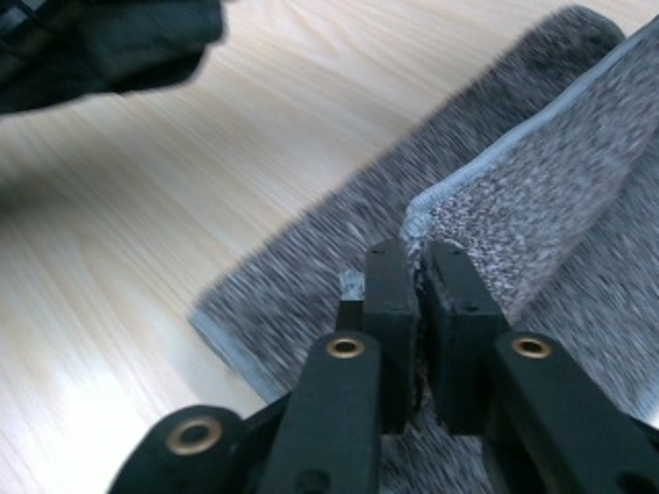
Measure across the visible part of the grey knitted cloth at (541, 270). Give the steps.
Physical size: about 15.9 cm
Edge pixels: (424, 123), (650, 406)
Size in the image = sqrt((650 - 424)^2 + (406 - 123)^2) = 362 px
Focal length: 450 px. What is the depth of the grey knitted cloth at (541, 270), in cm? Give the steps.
Depth = focal length * physical size / size in the image = 450 * 15.9 / 362 = 19.8 cm
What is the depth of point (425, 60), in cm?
27.0
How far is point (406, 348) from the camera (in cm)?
7.9
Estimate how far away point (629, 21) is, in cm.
30.5
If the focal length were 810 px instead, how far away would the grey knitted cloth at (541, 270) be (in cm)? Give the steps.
Depth = focal length * physical size / size in the image = 810 * 15.9 / 362 = 35.6 cm
